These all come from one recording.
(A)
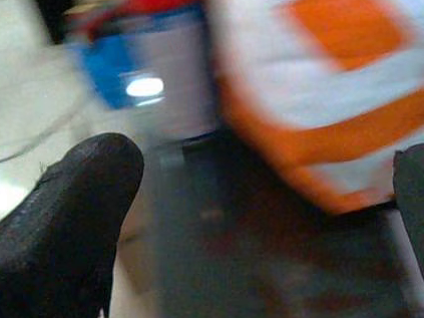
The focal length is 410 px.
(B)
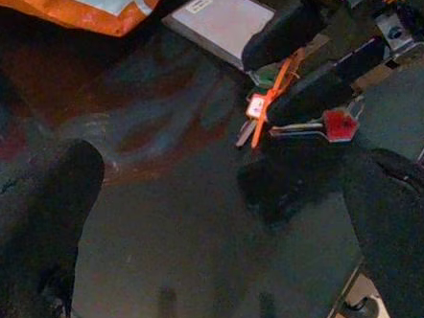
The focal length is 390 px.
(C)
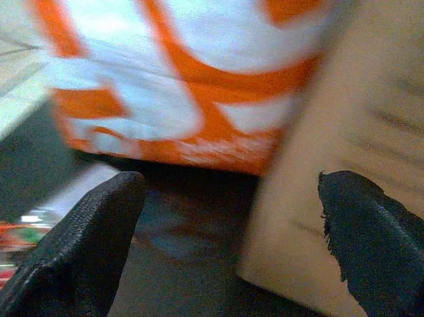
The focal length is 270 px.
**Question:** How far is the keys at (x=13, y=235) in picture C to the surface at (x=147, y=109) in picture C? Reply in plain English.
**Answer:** Roughly 17.2 cm in a straight line.

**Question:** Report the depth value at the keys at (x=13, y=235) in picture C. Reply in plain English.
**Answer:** 25.2 cm from the camera.

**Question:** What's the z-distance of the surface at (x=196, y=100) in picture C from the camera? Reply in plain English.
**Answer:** 24.5 cm or so.

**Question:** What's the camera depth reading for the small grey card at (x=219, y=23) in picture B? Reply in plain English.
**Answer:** I'd estimate 26.8 cm.

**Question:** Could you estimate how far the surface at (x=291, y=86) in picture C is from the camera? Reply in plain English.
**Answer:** Approximately 23.3 cm.

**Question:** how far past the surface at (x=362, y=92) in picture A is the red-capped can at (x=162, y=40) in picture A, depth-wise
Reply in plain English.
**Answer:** Roughly 9.8 cm farther from the camera.

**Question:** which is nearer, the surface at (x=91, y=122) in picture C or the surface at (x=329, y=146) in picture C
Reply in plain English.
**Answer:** The surface at (x=329, y=146) in picture C, I think.

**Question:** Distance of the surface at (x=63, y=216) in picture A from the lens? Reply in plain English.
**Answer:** Looks like 6.9 cm.

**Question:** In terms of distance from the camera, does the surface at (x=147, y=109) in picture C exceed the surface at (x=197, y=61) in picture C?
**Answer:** Yes

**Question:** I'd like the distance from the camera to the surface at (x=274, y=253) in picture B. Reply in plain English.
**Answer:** 20.6 cm, roughly.

